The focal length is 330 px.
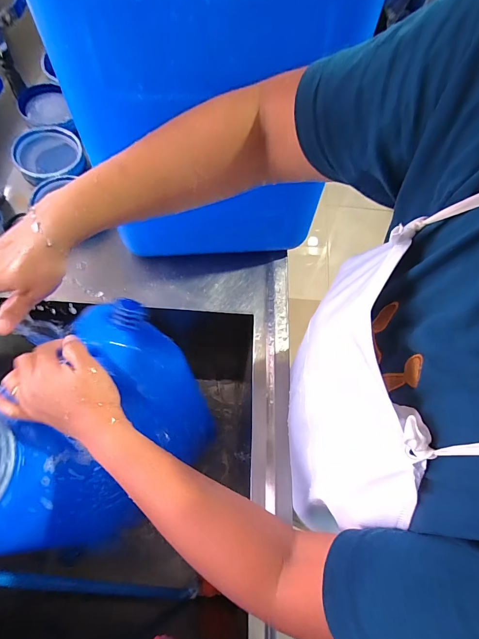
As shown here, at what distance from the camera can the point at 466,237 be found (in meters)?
0.21

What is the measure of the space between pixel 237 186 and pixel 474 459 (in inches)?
12.40

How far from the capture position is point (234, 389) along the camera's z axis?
0.87 meters

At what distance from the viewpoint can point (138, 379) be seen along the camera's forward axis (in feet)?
1.25

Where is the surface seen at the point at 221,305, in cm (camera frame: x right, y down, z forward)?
(-3.3, -0.7, 58.2)

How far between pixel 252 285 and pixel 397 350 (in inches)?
15.33

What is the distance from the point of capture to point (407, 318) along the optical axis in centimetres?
23.4

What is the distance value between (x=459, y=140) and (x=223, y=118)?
0.20 meters

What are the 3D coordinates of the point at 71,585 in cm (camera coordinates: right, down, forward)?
(-27.8, 44.0, 44.5)

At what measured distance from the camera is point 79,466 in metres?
0.35

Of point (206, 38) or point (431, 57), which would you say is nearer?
point (431, 57)

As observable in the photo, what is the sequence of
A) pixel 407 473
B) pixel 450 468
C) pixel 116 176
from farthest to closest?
1. pixel 116 176
2. pixel 407 473
3. pixel 450 468

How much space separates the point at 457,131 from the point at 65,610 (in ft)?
2.88

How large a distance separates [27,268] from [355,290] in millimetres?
289

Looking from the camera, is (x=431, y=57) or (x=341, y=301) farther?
(x=341, y=301)

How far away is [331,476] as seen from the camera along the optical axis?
0.26 metres

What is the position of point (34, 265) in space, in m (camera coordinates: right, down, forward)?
(-0.187, -0.039, 0.315)

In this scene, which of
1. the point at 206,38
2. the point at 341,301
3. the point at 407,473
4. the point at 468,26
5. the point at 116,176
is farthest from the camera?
the point at 206,38

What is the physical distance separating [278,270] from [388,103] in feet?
1.23

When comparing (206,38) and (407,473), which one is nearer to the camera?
(407,473)

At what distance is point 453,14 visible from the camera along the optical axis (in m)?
0.23

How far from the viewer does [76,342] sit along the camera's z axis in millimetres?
332

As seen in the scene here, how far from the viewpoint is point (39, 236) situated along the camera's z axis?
1.004ft
